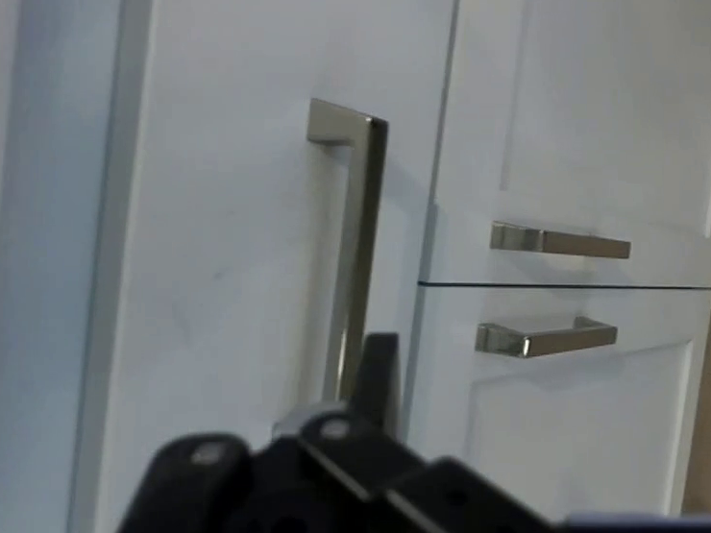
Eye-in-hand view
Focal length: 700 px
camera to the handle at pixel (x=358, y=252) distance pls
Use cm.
I'd estimate 27.7 cm.
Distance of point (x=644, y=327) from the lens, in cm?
Maybe 63.5 cm.
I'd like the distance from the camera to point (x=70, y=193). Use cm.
Depth: 23.5 cm.
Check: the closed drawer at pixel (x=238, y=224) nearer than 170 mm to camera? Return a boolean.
false
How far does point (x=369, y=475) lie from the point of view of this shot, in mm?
The camera is 101 mm from point (x=369, y=475).
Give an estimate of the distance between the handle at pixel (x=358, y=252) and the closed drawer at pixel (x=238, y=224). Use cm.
Estimated: 4.6 cm.
